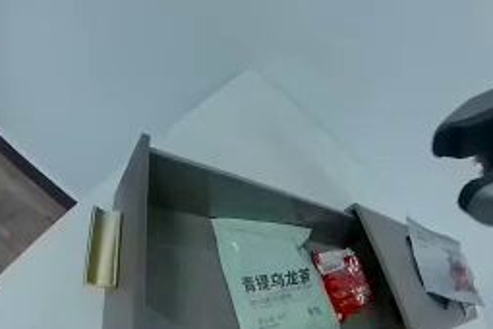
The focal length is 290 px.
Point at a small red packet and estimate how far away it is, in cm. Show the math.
Location: (347, 285)
Edges: (331, 251), (358, 311)
Size in pixels = √((358 − 331)² + (311 − 251)²) = 66 px
Real size ≈ 5.6 cm
Depth = focal length × real size / size in pixels = 290 × 5.6 / 66 = 24.6 cm
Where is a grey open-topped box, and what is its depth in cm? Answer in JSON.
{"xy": [171, 295], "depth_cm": 16.1}
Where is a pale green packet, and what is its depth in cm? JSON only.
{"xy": [279, 293], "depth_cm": 20.0}
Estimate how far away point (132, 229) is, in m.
0.130
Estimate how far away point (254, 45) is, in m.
0.505
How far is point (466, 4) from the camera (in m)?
0.344
